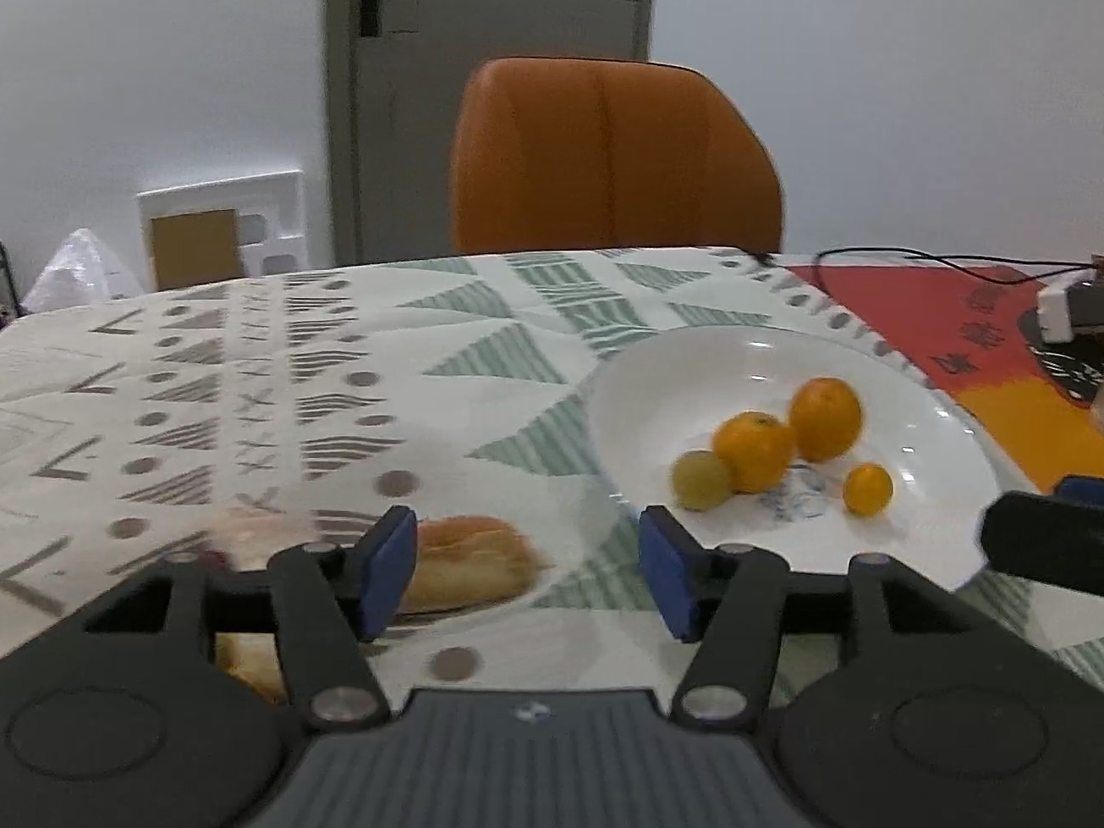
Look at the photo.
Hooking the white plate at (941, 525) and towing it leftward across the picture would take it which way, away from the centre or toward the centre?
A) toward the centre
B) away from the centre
A) toward the centre
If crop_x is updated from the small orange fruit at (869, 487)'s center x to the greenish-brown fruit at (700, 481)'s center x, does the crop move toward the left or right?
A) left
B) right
A) left
